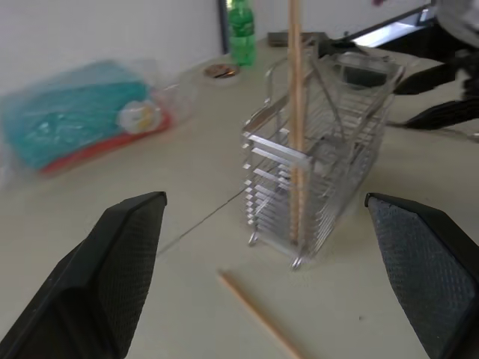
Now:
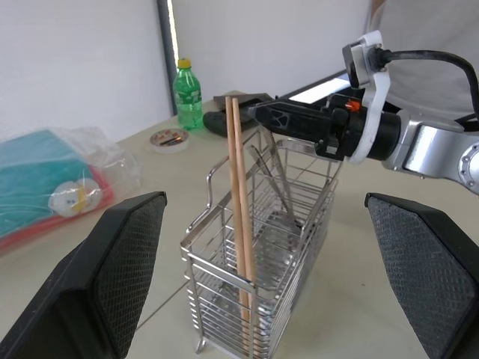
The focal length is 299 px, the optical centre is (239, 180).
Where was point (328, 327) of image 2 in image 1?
[371, 235]
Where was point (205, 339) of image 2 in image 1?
[258, 234]
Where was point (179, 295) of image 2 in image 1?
[235, 200]
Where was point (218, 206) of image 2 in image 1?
[275, 106]
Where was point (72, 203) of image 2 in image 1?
[137, 120]
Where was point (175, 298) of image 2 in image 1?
[229, 203]
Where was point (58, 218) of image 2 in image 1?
[125, 134]
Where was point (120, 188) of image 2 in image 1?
[177, 114]
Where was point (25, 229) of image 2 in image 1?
[99, 142]
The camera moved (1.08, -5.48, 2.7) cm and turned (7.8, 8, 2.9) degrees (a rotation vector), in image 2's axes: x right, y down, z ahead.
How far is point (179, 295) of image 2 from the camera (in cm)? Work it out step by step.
In image 1: (235, 200)
Lens distortion: small
Corrected for the turn = (235, 200) rotated by (-7.8, -8, -2.9) degrees = (194, 243)
Shift in y = 243 − 295 = -52 px
Pixels from centre = 243 − 180 = 63 px
Depth = (focal length × move down − pixels from centre × move ahead) ÷ shift = (299 × (-5.48) − 63 × 2.7) ÷ (-52) = (-1638.52 − 170.1) ÷ (-52) = -1808.62 ÷ (-52) = 34.8 cm
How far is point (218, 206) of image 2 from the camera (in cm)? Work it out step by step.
In image 1: (275, 106)
Lens distortion: small
Corrected for the turn = (275, 106) rotated by (-7.8, -8, -2.9) degrees = (230, 148)
Shift in y = 148 − 206 = -58 px
Pixels from centre = 148 − 180 = -32 px
Depth = (focal length × move down − pixels from centre × move ahead) ÷ shift = (299 × (-5.48) − (-32) × 2.7) ÷ (-58) = (-1638.52 − (-86.4)) ÷ (-58) = -1552.12 ÷ (-58) = 26.8 cm
